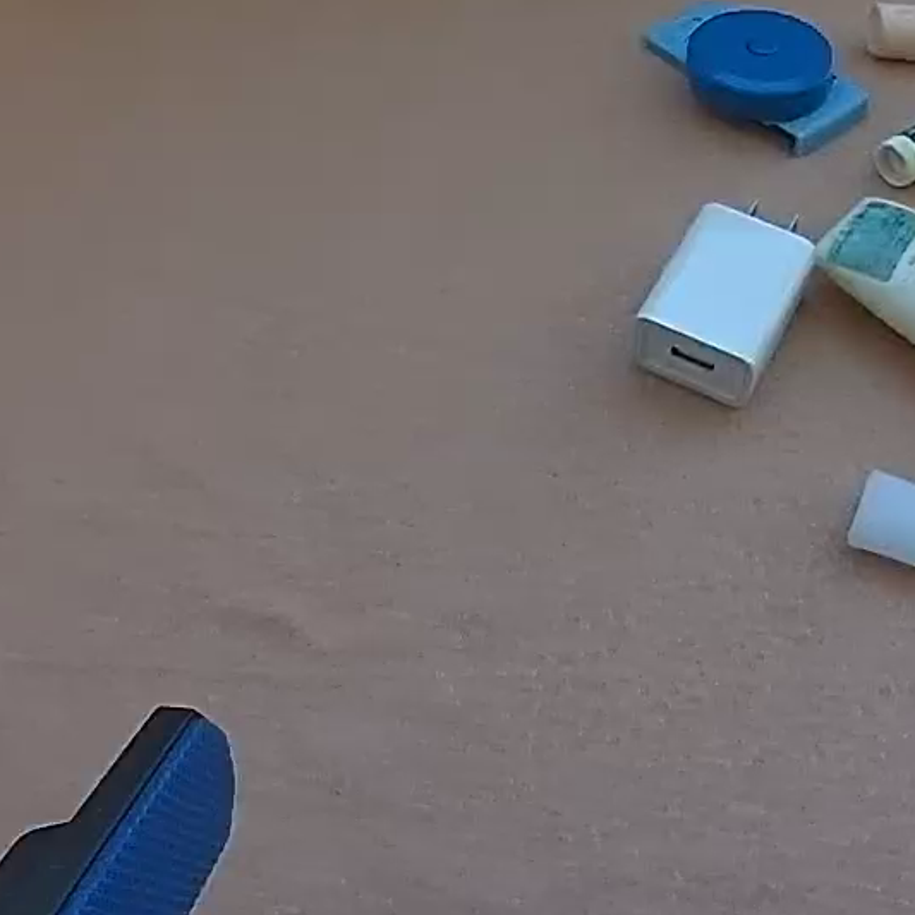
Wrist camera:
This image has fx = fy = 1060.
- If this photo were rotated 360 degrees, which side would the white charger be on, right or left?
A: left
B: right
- B
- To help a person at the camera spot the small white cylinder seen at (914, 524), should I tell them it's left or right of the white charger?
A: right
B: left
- A
